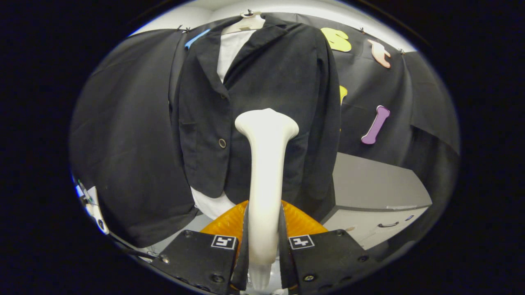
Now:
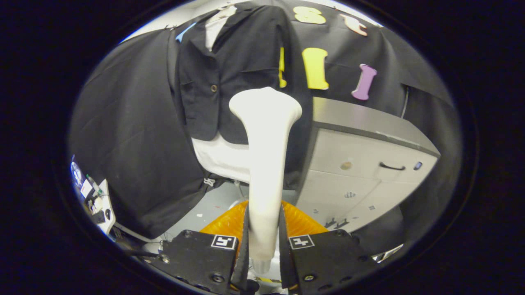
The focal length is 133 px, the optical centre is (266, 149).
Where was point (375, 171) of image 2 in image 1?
[373, 229]
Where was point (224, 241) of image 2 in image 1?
on the gripper
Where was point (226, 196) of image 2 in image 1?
hidden
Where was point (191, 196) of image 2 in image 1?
[180, 217]
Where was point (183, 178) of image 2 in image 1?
[173, 201]
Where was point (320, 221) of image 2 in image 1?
hidden
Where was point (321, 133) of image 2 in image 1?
[337, 212]
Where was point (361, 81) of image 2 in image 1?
[373, 125]
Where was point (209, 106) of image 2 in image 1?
[214, 163]
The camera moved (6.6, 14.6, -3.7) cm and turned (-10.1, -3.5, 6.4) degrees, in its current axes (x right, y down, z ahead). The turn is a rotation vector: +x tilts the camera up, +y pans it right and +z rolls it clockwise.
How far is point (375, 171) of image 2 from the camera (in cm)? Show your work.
Match in image 1: (373, 229)
Lens distortion: too large to triangulate
Depth by eye ≈ 29.0 cm
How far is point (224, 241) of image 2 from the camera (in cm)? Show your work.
Match in image 1: it moves with the camera, so can't triangulate
Depth by eye ≈ 6.0 cm
